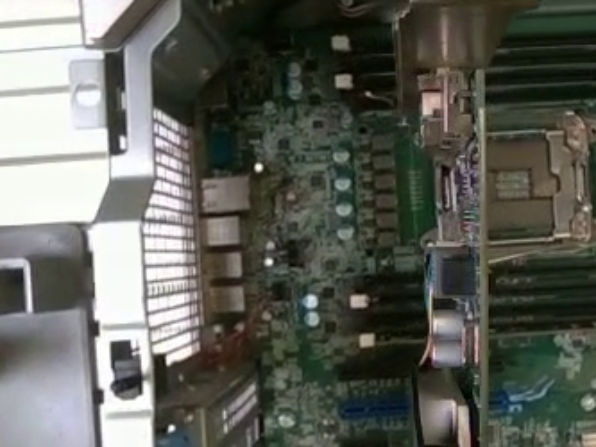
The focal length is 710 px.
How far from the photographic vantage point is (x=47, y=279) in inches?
15.69

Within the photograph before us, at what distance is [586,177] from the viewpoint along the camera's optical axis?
36.2 centimetres

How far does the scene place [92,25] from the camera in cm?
25.4

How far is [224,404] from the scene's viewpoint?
306mm

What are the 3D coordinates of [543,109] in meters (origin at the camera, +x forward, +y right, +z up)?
(0.370, 0.132, 0.061)

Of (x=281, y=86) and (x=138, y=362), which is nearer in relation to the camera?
(x=138, y=362)

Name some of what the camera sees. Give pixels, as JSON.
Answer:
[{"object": "gpu", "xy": [448, 236]}]

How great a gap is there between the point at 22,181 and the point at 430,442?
1.140ft

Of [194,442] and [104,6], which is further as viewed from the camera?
[194,442]

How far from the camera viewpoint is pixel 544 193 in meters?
0.366

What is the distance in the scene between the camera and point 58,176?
0.428m

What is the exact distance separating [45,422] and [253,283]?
5.89 inches

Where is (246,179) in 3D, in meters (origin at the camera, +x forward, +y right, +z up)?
(0.361, -0.025, 0.021)

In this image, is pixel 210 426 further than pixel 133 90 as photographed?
Yes

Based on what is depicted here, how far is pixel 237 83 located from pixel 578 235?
201mm

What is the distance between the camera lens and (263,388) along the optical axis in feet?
1.263

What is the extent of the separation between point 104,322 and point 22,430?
0.216 metres

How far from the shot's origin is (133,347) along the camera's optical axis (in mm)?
244
